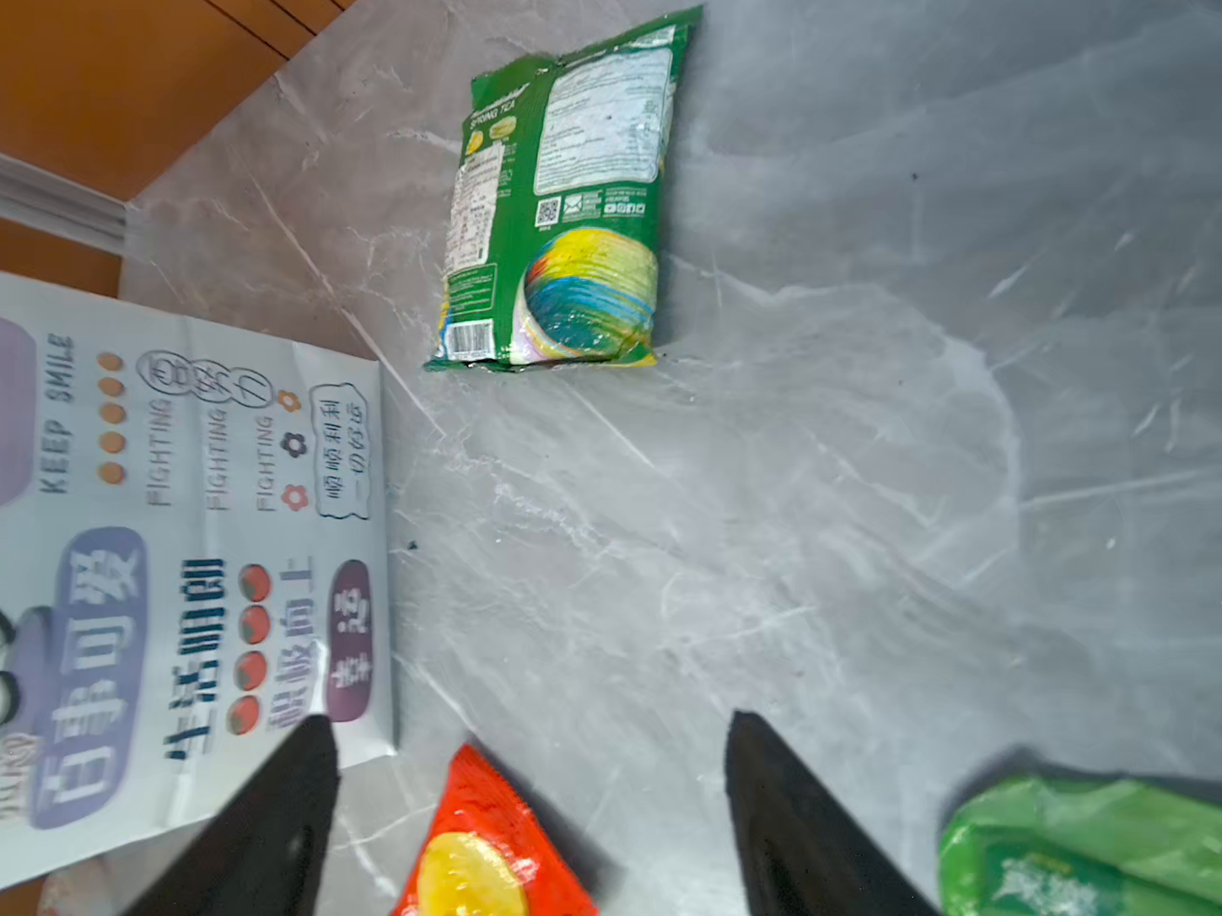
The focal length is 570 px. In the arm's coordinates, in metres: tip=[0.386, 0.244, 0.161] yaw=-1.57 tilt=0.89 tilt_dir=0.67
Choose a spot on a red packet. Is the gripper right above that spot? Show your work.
Red packet: at (494, 886)
Going straight down, the gripper lands at: (761, 629)
Error right in the picture ≈ -0.115 m
Error up in the picture ≈ -0.106 m
Picture right, in the arm's axes = (cos(yaw), sin(yaw)) = (cos(-1.57), sin(-1.57)) = (0.001, -1.000)
Picture up, in the arm's axes = (-sin(yaw), cos(yaw)) = (1.000, 0.001)
Move = error right * picture right + error up * picture up = -0.115 * (0.001, -1.000) + (-0.106) * (1.000, 0.001) = (-0.106, 0.115) m
Goal = tip + move = (0.386, 0.244) + (-0.106, 0.115) = (0.280, 0.359) m
Length of the move = sqrt((-0.106)^2 + 0.115^2) = 0.156 m
Lined up (within 0.02 m)? 0.156 >= 0.02, so no
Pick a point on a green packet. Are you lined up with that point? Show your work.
Green packet: at (557, 193)
Going straight down, the gripper lands at: (761, 629)
Error right in the picture ≈ -0.065 m
Error up in the picture ≈ 0.172 m
Picture right, in the arm's axes = (cos(yaw), sin(yaw)) = (cos(-1.57), sin(-1.57)) = (0.001, -1.000)
Picture up, in the arm's axes = (-sin(yaw), cos(yaw)) = (1.000, 0.001)
Move = error right * picture right + error up * picture up = -0.065 * (0.001, -1.000) + 0.172 * (1.000, 0.001) = (0.172, 0.065) m
Goal = tip + move = (0.386, 0.244) + (0.172, 0.065) = (0.558, 0.309) m
Length of the move = sqrt(0.172^2 + 0.065^2) = 0.184 m
Lined up (within 0.02 m)? 0.184 >= 0.02, so no
